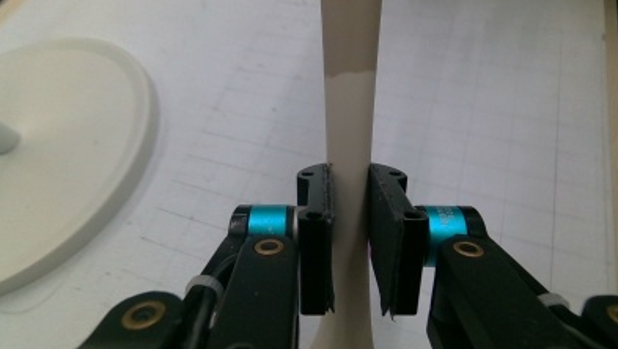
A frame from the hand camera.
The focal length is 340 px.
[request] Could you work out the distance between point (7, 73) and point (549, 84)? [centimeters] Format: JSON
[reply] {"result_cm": 40.0}
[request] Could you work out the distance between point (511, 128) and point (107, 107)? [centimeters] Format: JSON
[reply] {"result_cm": 26.7}
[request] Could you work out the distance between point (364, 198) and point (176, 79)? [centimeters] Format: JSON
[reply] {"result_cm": 22.1}
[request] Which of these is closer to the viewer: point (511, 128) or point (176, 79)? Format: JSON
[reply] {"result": "point (511, 128)"}
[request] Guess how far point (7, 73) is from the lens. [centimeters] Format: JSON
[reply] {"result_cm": 27.8}
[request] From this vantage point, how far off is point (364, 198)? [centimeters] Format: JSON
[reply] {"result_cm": 9.0}
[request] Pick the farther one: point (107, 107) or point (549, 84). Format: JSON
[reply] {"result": "point (107, 107)"}
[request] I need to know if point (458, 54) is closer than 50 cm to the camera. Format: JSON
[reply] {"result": true}
